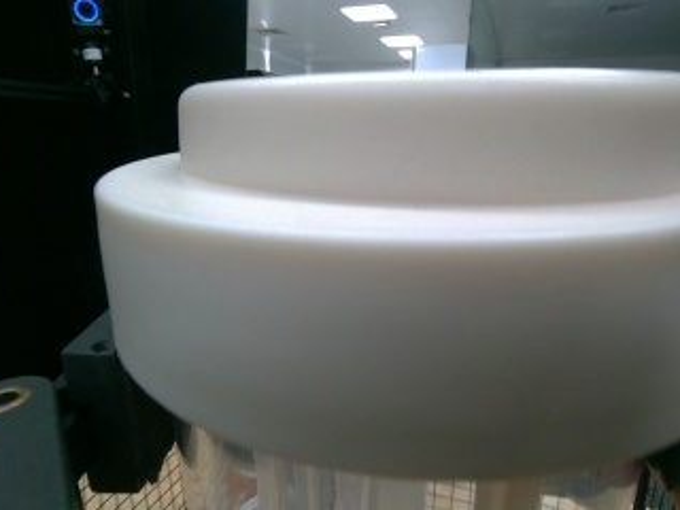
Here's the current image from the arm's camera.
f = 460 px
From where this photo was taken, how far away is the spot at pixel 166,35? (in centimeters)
Looks like 126.2 centimeters.
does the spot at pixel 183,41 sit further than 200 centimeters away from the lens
no
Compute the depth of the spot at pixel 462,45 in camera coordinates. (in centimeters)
The spot at pixel 462,45 sits about 455.8 centimeters away.
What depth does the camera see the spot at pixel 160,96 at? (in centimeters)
About 132.8 centimeters from the camera.
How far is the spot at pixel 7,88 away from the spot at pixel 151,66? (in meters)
Close to 0.360 meters.
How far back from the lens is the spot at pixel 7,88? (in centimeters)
Maybe 106.0 centimeters.
